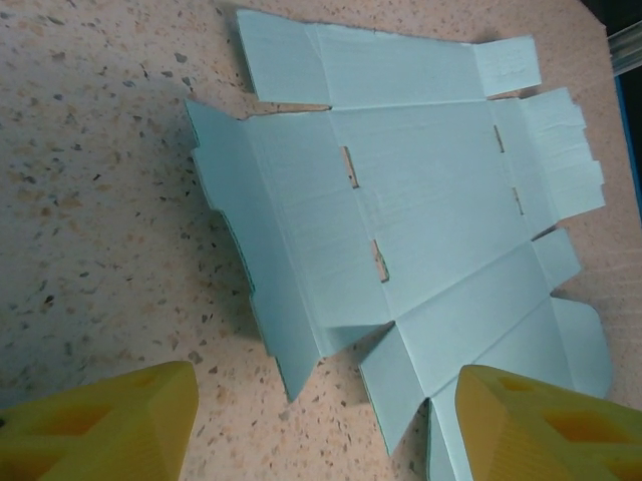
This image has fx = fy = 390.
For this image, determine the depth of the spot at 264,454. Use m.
0.13m.
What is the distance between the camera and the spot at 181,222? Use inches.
5in.
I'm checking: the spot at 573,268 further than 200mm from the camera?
Yep.
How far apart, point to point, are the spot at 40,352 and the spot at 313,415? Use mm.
92mm.
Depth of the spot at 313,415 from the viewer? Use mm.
147mm.
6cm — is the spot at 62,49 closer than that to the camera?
Nope.
